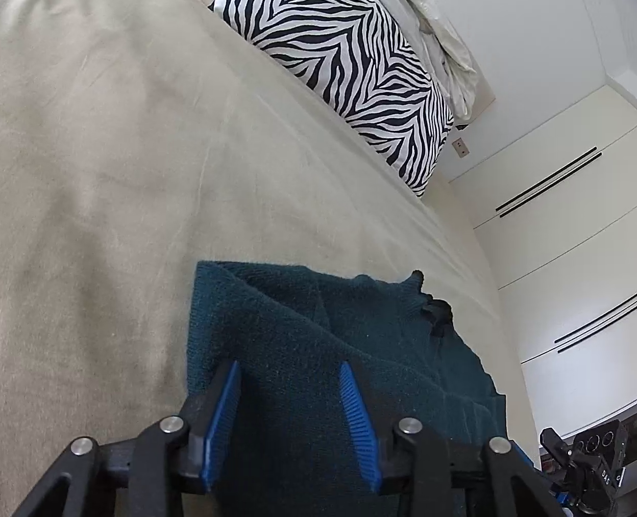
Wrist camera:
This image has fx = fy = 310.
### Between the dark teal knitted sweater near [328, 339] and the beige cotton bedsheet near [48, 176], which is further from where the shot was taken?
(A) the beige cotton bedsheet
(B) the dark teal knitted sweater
(B)

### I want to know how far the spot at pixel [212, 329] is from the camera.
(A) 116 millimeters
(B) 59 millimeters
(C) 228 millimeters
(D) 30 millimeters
(A)

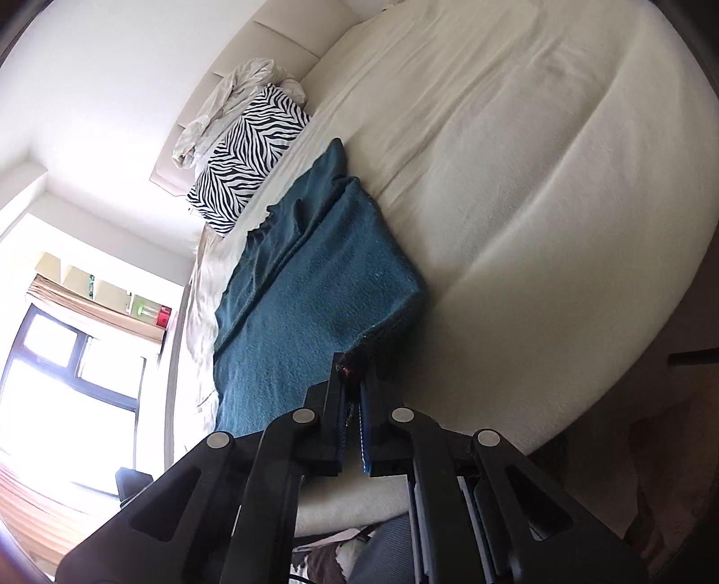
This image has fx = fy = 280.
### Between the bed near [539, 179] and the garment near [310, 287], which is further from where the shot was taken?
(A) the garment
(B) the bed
(A)

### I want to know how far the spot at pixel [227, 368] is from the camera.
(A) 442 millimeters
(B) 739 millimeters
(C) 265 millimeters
(A)

